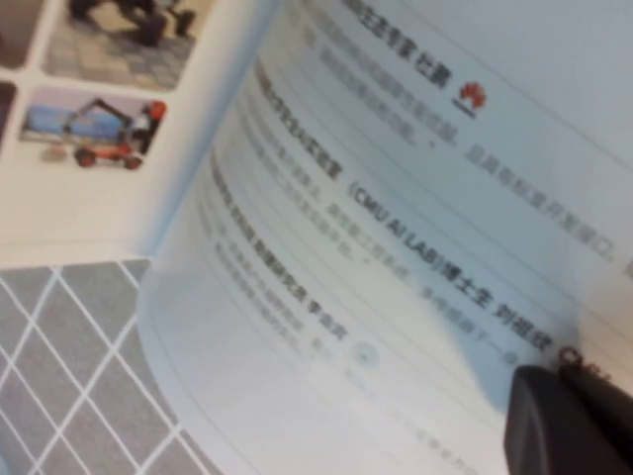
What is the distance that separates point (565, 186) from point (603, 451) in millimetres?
48

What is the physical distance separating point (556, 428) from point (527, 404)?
13mm

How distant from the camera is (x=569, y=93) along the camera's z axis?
107mm

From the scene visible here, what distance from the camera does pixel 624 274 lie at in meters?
0.109

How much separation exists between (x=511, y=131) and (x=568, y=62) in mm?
15

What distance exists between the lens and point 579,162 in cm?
10.9

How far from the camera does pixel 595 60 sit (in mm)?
104

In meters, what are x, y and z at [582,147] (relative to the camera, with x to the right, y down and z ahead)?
(0.048, -0.018, 0.108)

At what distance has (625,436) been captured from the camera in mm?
91

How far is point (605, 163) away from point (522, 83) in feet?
0.068

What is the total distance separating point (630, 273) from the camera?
10.9cm

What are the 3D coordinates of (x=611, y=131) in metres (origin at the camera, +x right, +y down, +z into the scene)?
(0.051, -0.021, 0.105)

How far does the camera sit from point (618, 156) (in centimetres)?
10.5

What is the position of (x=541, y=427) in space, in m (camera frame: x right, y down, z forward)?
(0.035, 0.027, 0.094)

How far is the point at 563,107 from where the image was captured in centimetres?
10.8

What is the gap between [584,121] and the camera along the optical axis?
0.107 meters
